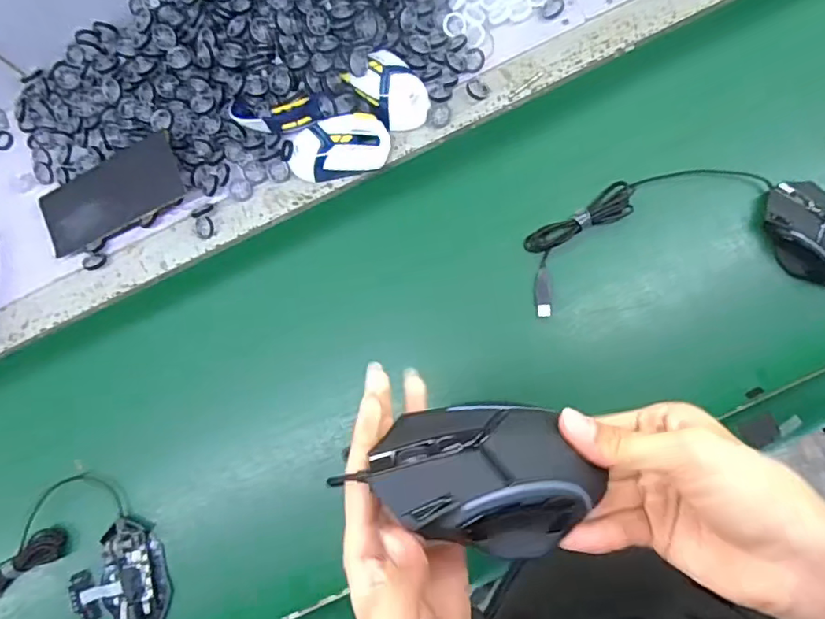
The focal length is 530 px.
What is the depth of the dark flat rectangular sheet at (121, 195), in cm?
62.5
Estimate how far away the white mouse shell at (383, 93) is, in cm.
60.5
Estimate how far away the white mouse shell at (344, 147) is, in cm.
60.2
